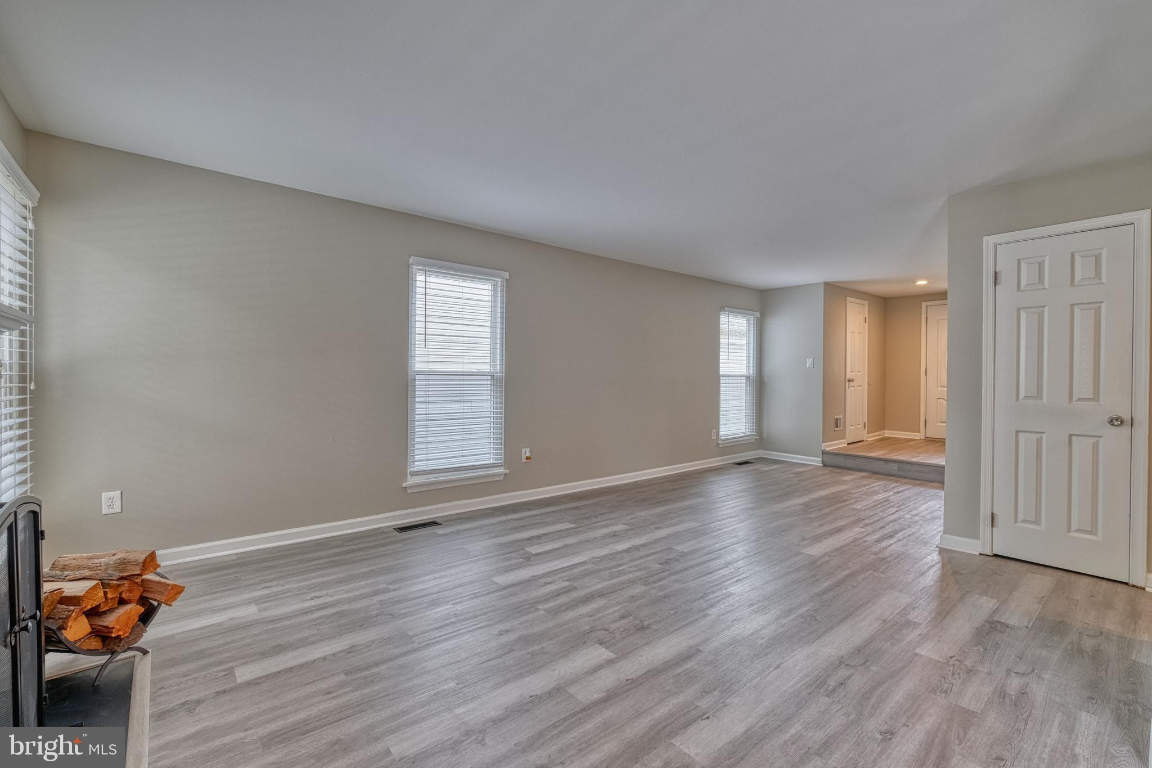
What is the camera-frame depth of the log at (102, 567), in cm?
192.5
